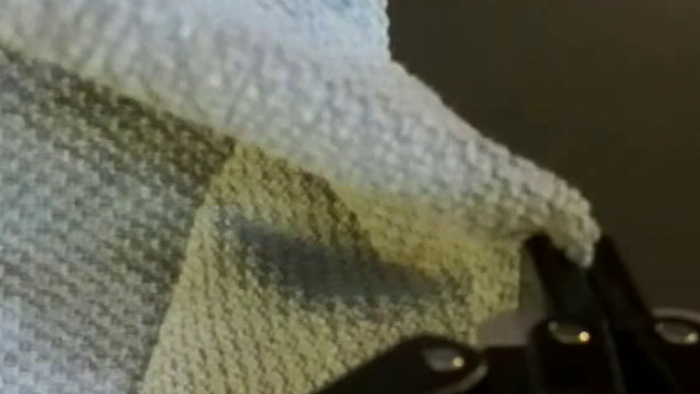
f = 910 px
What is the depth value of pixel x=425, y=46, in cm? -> 25.8 centimeters
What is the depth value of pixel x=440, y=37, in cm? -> 26.0 centimeters
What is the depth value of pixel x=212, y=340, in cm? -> 19.6 centimeters
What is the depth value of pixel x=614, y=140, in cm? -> 28.9 centimeters
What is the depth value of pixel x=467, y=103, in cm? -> 26.5 centimeters
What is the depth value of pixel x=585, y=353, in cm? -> 12.2 centimeters
